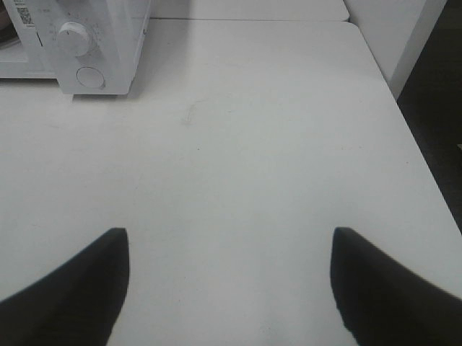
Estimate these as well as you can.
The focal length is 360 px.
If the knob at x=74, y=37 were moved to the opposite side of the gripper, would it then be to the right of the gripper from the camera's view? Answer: yes
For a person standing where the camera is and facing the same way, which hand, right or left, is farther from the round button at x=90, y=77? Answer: right
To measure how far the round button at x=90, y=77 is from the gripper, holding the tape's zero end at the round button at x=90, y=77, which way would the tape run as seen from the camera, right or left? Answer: right
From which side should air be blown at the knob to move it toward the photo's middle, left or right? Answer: left
